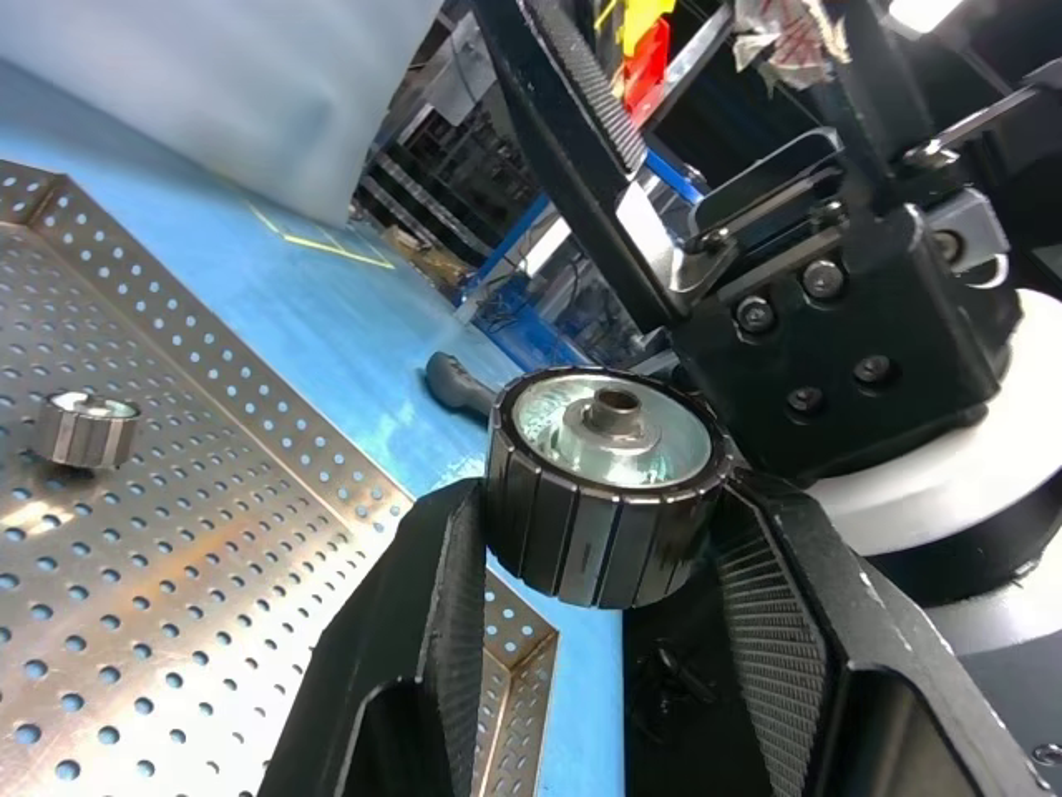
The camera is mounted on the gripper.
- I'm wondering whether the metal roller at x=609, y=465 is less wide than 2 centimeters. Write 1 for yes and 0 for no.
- 0
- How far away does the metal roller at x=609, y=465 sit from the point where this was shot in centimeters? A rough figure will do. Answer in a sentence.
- It's roughly 9 centimeters from the lens.
